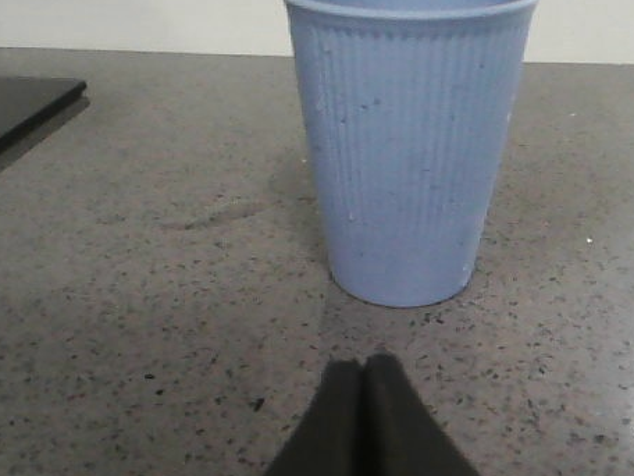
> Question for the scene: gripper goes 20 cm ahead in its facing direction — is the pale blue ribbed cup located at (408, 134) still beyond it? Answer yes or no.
No.
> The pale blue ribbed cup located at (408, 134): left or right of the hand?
right
